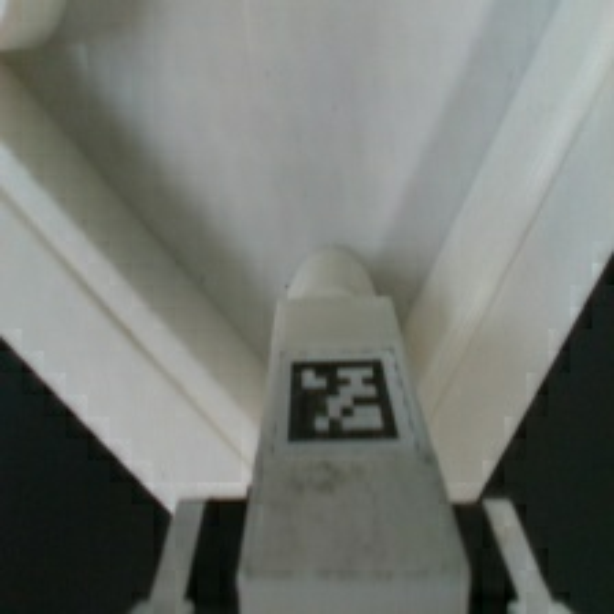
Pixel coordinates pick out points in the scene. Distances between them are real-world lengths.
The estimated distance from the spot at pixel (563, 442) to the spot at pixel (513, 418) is 5 cm.
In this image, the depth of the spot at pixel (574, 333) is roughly 15 cm.
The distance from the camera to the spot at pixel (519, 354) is 12 cm.
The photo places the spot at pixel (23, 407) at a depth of 15 cm.
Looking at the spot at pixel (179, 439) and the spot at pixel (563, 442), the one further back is the spot at pixel (563, 442).
